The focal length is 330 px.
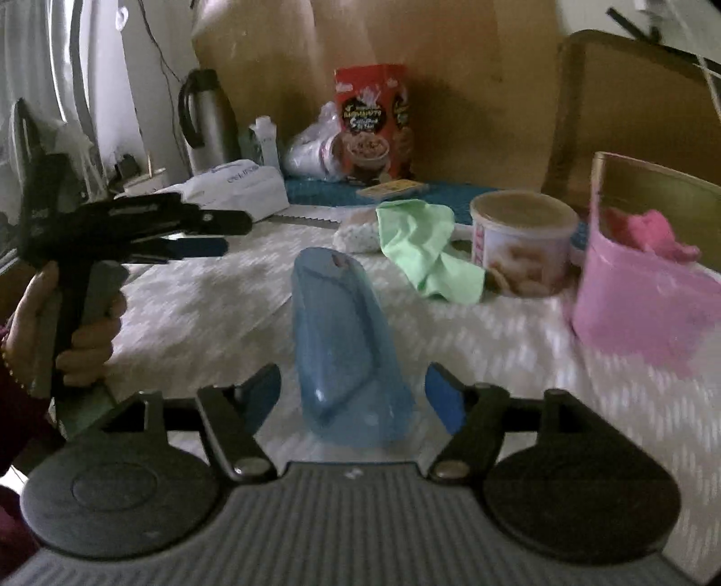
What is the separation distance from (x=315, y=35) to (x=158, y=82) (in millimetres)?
484

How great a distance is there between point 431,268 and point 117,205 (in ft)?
0.703

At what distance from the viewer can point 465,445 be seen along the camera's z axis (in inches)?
2.52

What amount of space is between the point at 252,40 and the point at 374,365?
0.708 metres

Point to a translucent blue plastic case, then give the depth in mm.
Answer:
(346, 341), 143 mm

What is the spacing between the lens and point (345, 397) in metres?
0.126

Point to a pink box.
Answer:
(648, 298)

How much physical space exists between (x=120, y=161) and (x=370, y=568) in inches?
38.77

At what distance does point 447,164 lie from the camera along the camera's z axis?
0.502 meters

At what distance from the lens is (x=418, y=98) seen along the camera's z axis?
46.3cm

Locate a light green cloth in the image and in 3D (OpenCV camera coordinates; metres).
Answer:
(424, 248), at (0.050, -0.035, 0.256)

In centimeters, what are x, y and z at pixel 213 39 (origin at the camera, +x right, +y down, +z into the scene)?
(-33.1, -58.0, 54.8)

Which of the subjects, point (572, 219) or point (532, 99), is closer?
point (572, 219)

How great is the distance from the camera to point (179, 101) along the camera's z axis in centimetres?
47.9

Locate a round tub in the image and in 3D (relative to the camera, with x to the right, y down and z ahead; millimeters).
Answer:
(522, 239), at (105, -35, 197)

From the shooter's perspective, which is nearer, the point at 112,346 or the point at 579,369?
the point at 579,369

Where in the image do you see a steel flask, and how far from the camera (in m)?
(207, 122), 0.538 m

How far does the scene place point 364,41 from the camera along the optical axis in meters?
0.440

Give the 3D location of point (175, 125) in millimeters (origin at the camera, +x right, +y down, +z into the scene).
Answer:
(-494, -451, 719)

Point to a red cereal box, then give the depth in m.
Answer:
[374,122], 0.419 m

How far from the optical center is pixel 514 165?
0.448 m

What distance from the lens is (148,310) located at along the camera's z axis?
266mm
